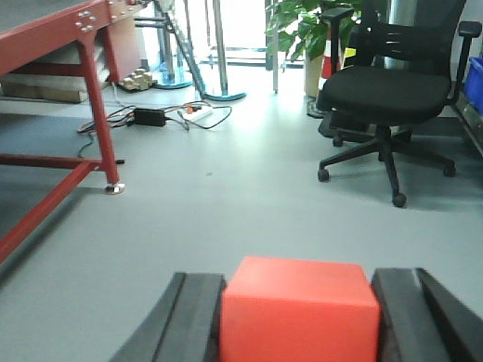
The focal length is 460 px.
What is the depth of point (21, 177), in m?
2.070
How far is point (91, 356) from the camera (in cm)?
124.9
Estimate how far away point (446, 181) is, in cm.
206.9
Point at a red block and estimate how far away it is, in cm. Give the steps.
Position in the image: (298, 339)
Edge pixels: (220, 334), (376, 339)
Span in pixels = √((376 - 220)² + (339 - 334)²) = 156 px
Physical span ≈ 3.1 cm
Distance from the camera = focal length × physical span / span in pixels = 460 × 3.1 / 156 = 9.1 cm
